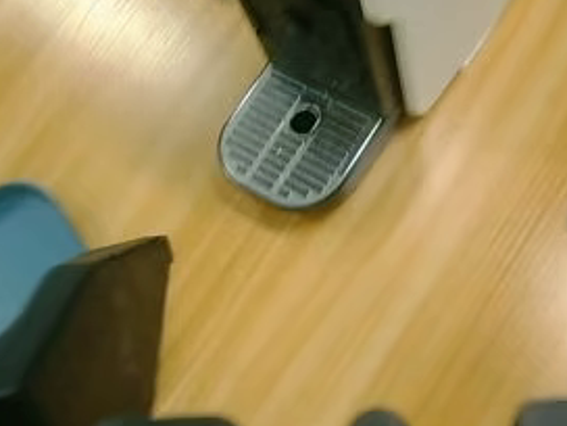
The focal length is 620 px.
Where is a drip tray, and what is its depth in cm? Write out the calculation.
Location: (294, 145)
Edges: (269, 202), (324, 91)
Span in the image = √((324 - 269)² + (202 - 91)²) = 124 px
Physical span ≈ 7.4 cm
Distance from the camera = focal length · physical span / span in the image = 620 · 7.4 / 124 = 37.0 cm
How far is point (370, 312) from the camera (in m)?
0.348
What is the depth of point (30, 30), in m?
0.444
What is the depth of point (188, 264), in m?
0.373
